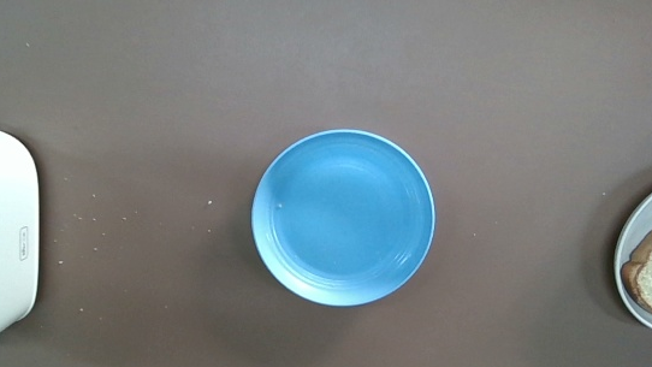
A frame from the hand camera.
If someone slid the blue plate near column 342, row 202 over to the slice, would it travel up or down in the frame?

down

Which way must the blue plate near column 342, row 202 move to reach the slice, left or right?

right

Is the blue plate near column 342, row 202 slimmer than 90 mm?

No

